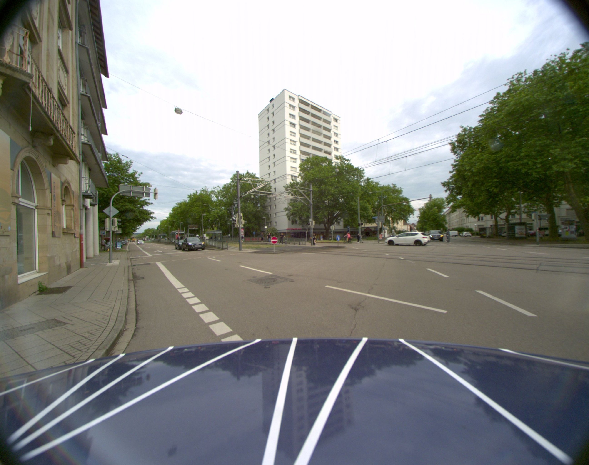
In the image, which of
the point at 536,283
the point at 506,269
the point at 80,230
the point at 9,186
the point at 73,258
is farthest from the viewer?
the point at 80,230

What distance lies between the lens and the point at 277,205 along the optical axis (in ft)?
219

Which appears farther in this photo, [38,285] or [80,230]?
[80,230]

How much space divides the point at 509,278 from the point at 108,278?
49.6 feet

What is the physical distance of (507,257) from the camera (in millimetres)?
11393

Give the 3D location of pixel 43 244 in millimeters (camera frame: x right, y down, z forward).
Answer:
(-8107, 300, 6654)

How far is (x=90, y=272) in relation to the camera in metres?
10.4

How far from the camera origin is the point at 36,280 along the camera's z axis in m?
6.25

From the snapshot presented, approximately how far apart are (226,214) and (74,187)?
51.9 m

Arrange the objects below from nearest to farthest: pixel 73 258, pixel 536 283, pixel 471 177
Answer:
pixel 536 283 → pixel 73 258 → pixel 471 177

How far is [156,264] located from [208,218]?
5798 centimetres

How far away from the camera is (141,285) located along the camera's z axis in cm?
821

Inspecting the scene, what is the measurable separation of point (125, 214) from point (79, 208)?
2041 centimetres

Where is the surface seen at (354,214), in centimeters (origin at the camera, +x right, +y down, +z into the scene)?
(1429, -499, 5056)

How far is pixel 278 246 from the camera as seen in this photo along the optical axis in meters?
26.5

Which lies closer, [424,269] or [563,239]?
[424,269]

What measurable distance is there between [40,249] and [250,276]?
672 cm

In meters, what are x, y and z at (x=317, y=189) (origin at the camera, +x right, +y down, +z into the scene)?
(4.53, -9.48, 42.76)

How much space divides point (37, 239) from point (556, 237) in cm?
4730

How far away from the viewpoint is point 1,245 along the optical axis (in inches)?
176

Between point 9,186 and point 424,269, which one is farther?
point 424,269

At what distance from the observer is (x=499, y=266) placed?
8569 millimetres

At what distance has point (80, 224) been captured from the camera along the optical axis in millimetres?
10853
